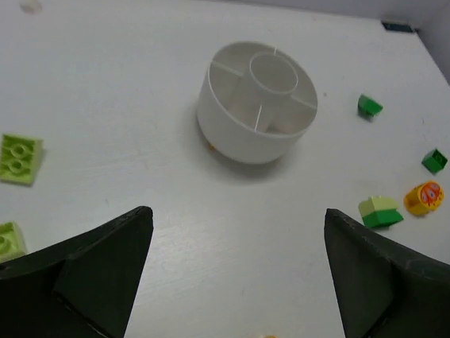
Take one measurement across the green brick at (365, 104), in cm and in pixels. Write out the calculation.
Real span ~ 4.4 cm
Endpoints: (358, 100), (378, 113)
Span in pixels = sqrt((378 - 358)**2 + (113 - 100)**2) = 24 px
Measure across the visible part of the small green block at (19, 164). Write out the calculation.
Real span ~ 4.9 cm
Endpoints: (17, 182), (23, 137)
Span in pixels = sqrt((23 - 17)**2 + (182 - 137)**2) = 45 px
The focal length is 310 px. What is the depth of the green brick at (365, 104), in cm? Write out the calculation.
Depth = focal length * real span / span in pixels = 310 * 4.4 / 24 = 56.8 cm
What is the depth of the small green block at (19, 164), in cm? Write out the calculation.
Depth = focal length * real span / span in pixels = 310 * 4.9 / 45 = 33.8 cm
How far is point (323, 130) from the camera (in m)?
0.525
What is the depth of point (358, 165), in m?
0.517
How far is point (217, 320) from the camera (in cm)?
34.4
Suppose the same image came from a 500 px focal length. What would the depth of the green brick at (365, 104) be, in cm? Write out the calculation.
Depth = focal length * real span / span in pixels = 500 * 4.4 / 24 = 91.7 cm
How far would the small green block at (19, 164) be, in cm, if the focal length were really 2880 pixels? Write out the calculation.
Depth = focal length * real span / span in pixels = 2880 * 4.9 / 45 = 313.6 cm
